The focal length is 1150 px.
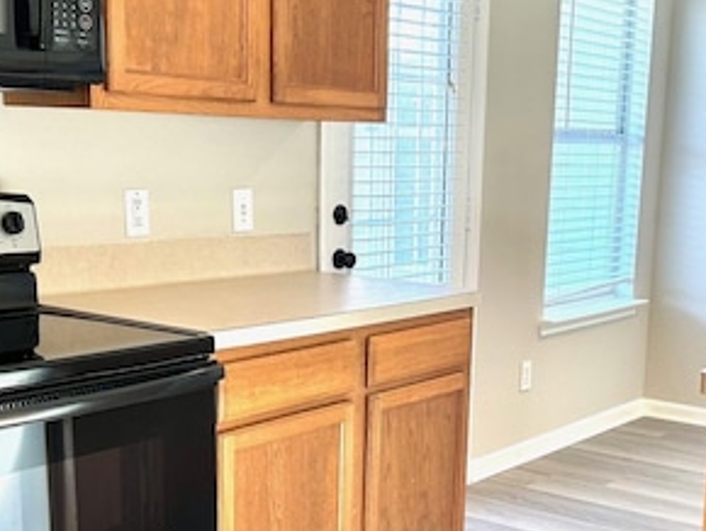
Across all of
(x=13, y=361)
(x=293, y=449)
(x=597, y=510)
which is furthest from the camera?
(x=597, y=510)

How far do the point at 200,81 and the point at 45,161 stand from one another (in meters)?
0.41

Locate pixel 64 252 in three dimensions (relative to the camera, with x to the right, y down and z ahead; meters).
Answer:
(-0.69, -0.03, 2.81)

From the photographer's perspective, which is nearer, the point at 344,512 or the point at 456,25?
the point at 344,512

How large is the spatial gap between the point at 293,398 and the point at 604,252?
3076mm

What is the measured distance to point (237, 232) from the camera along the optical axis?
3.31 metres

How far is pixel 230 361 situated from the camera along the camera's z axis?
2463mm

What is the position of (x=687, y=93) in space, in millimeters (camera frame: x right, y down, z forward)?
(1604, -817, 5536)

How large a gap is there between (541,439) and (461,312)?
1922 mm

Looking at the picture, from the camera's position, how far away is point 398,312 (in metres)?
2.91

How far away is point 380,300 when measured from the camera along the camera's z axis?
2915 mm

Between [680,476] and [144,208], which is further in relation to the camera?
[680,476]

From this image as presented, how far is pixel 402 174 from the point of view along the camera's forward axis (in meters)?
4.04

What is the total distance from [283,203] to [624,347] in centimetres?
260

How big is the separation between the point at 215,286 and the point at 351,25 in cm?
80

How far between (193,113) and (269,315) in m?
0.52

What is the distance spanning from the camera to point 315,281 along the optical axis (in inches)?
129

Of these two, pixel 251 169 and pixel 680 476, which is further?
pixel 680 476

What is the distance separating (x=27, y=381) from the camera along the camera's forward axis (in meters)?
1.96

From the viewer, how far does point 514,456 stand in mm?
4708

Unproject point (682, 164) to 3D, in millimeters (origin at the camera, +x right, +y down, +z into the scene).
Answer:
(1598, -486, 5565)

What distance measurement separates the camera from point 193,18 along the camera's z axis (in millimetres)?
2724

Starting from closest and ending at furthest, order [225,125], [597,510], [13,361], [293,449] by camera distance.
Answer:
[13,361] → [293,449] → [225,125] → [597,510]
